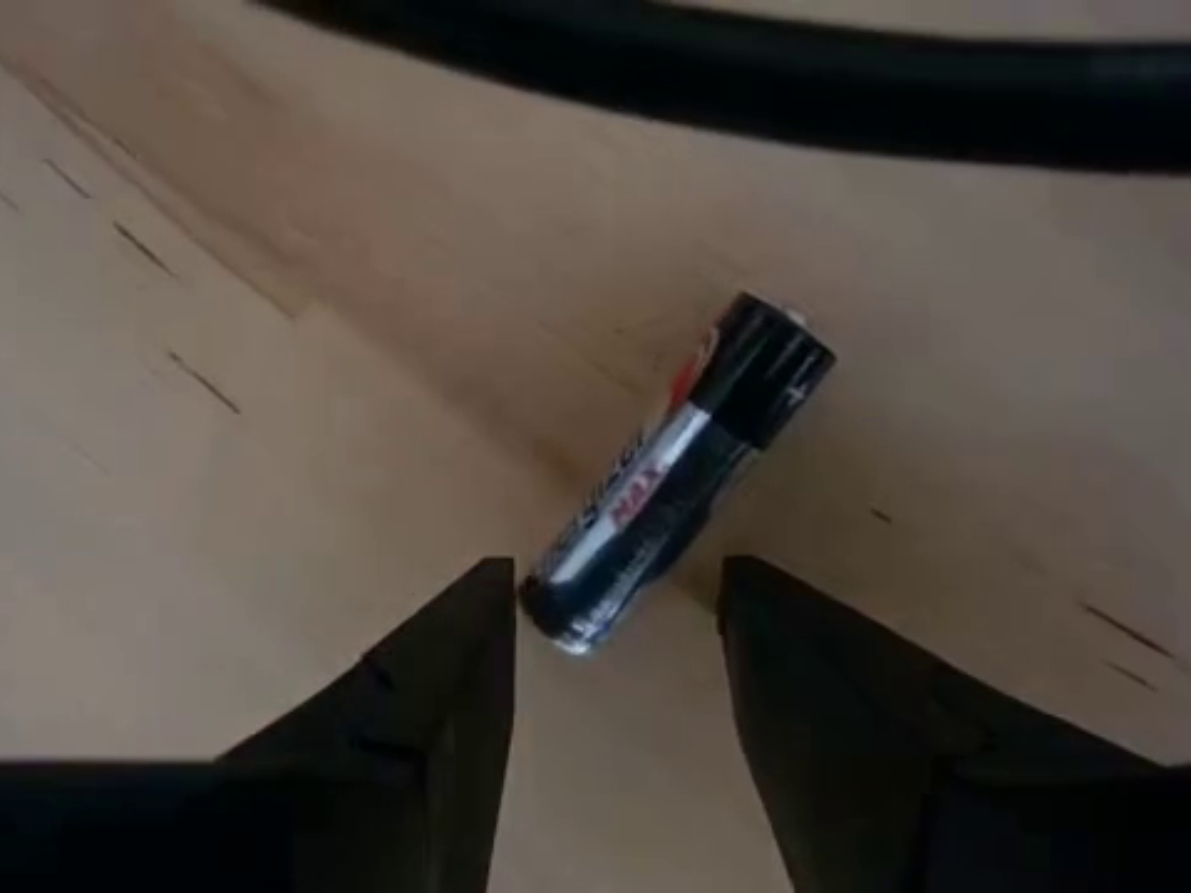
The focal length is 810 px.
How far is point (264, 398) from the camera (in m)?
0.120
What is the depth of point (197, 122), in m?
0.115
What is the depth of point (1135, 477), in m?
0.097
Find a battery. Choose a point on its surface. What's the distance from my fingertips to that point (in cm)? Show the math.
Where the fingertips would meet: at (613, 594), depth ≈ 11.0 cm
Battery: at (745, 383), depth ≈ 9.4 cm
Ahead = object depth - fingertip depth = 9.4 - 11.0 = -1.6 cm
Right of the fingertips ≈ 1.4 cm
Down from the fingertips ≈ -2.7 cm
Distance = sqrt(ahead^2 + right^2 + down^2) = sqrt((-1.6)^2 + 1.4^2 + (-2.7)^2) = 3.4 cm
